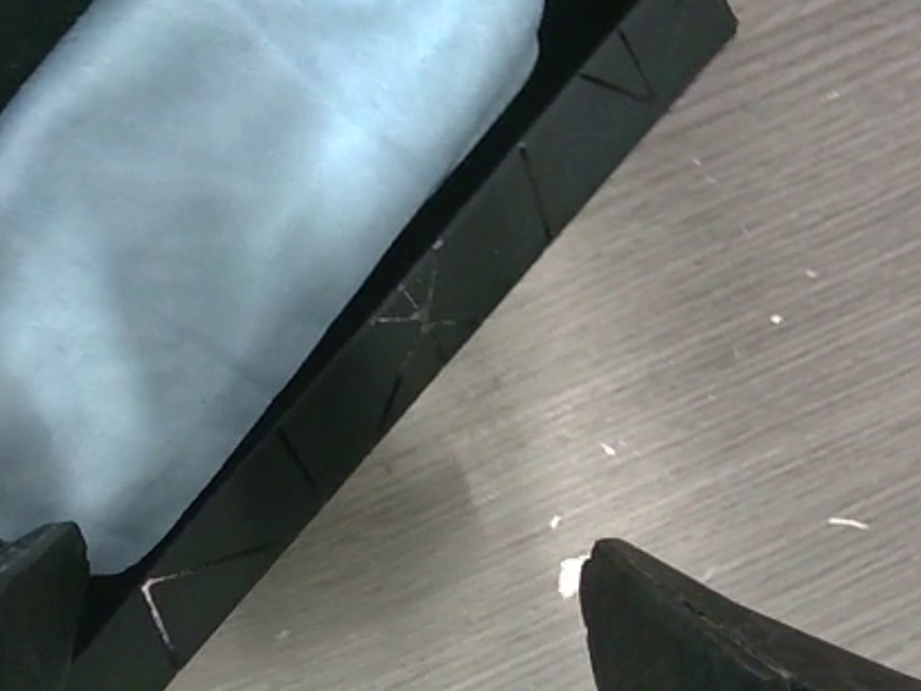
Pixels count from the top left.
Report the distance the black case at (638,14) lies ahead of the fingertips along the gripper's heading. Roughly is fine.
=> It's 6 cm.
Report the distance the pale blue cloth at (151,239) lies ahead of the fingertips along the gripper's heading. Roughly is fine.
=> It's 4 cm.
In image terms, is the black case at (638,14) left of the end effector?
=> no
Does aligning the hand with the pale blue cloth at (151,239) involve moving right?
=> no
